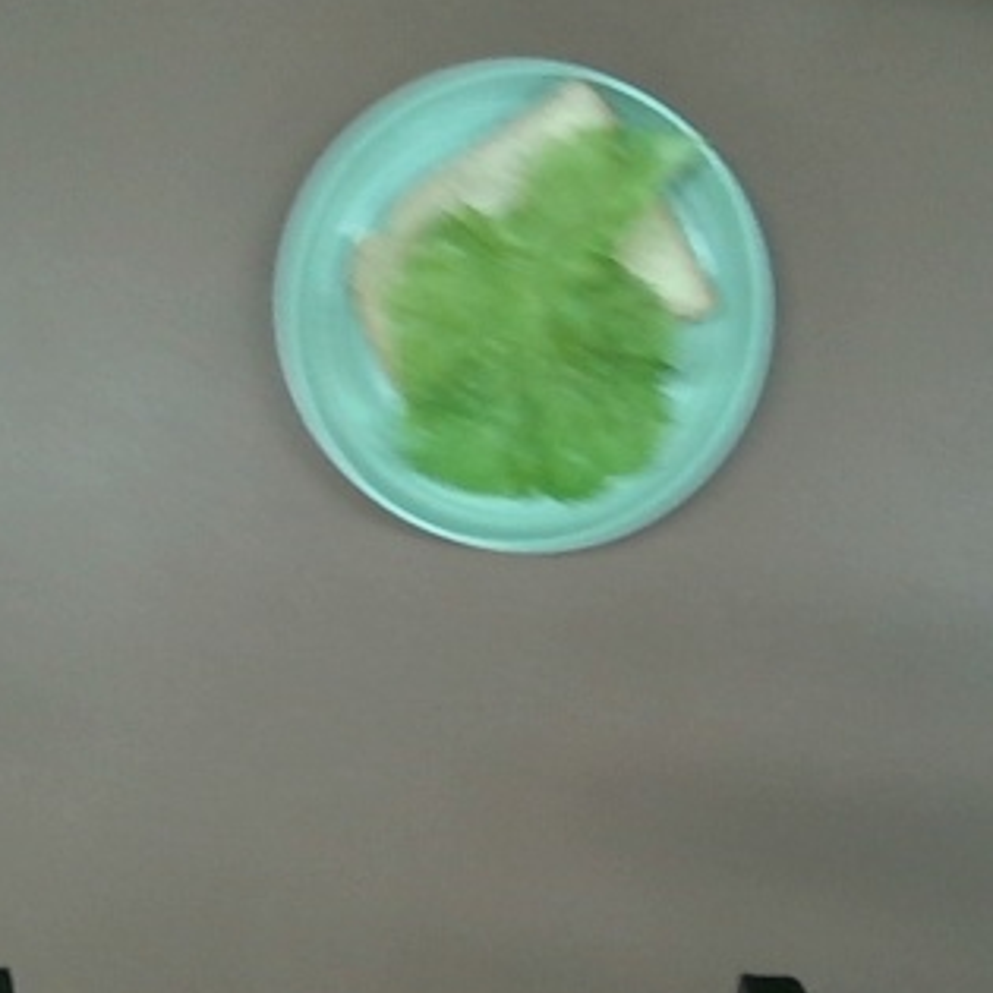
Set the gripper width for the light blue plate located at [423, 124]: how wide is it? (in cm)
Answer: Roughly 20.5 centimeters
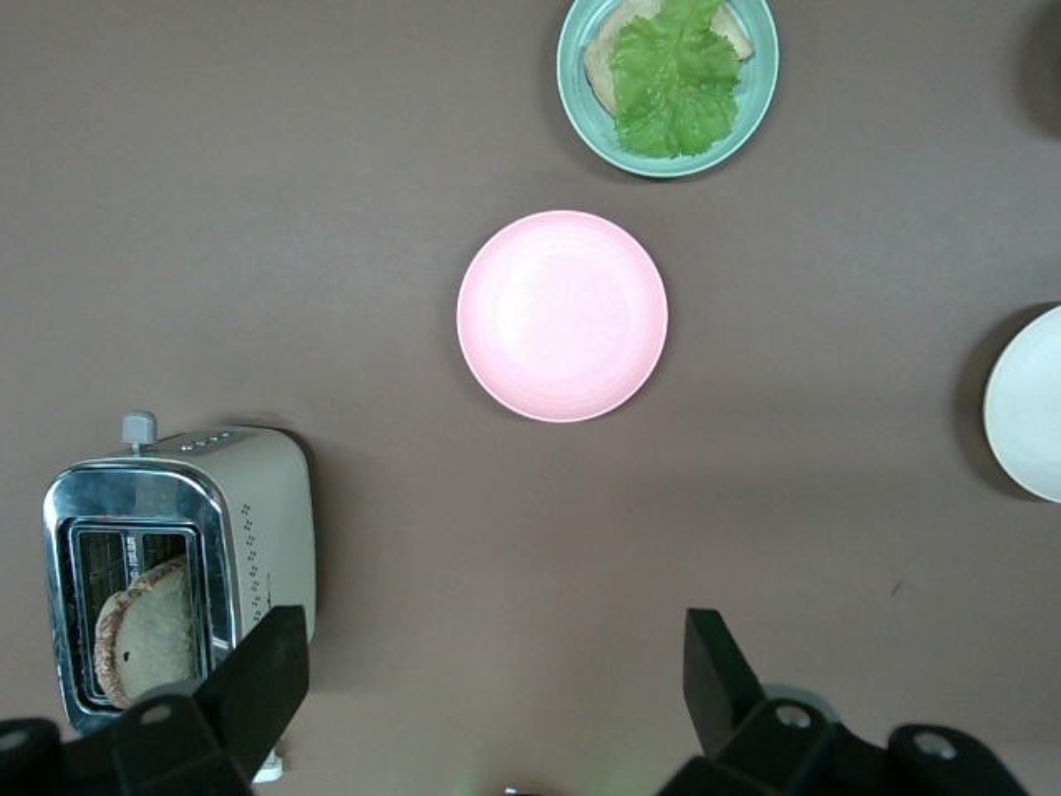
Set the gripper width for the pink plate located at [561, 305]: how wide is it? (in cm)
Answer: Roughly 19.9 centimeters
